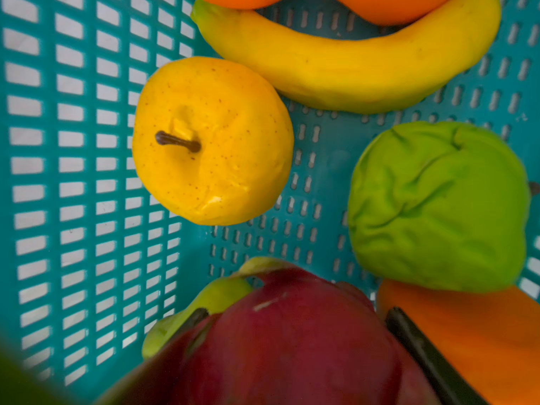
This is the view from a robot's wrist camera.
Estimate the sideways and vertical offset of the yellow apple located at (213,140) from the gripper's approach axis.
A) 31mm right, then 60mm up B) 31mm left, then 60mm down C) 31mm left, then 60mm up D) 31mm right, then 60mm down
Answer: C
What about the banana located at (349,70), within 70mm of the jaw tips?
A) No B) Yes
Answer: A
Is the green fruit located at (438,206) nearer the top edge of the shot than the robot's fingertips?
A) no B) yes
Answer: B
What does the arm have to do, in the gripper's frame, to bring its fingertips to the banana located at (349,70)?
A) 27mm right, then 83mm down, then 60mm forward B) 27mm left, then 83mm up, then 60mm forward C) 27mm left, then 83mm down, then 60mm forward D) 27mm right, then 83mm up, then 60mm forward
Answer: D
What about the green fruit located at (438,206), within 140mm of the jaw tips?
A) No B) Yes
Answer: B
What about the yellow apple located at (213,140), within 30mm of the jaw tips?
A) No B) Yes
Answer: A
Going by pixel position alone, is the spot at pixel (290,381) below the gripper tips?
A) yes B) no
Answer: A
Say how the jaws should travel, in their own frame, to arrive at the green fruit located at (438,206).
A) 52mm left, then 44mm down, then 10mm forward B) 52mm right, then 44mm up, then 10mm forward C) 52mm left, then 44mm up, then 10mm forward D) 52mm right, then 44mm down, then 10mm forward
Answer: B
